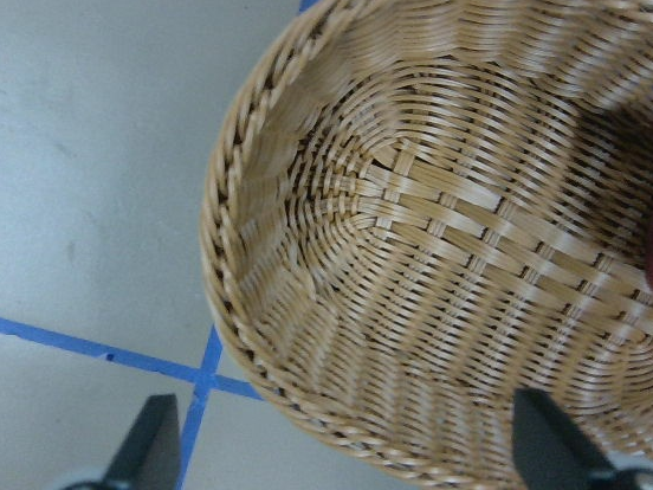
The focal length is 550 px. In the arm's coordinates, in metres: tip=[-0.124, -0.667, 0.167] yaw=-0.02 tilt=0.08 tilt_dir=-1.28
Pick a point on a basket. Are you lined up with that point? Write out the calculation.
Basket: at (439, 163)
Spot straight below the gripper: (316, 258)
Gap right in the picture ≈ 0.067 m
Gap up in the picture ≈ 0.052 m
Picture right, in the arm's axes = (cos(yaw), sin(yaw)) = (cos(-0.02), sin(-0.02)) = (1.000, -0.020)
Picture up, in the arm's axes = (-sin(yaw), cos(yaw)) = (0.020, 1.000)
Move = gap right × picture right + gap up × picture up = 0.067 × (1.000, -0.020) + 0.052 × (0.020, 1.000) = (0.068, 0.051) m
Target = tip + move = (-0.124, -0.667) + (0.068, 0.051) = (-0.056, -0.616) m
Length of the move = √(0.068² + 0.051²) = 0.085 m
Lined up (within 0.02 m)? 0.085 ≥ 0.02, so no
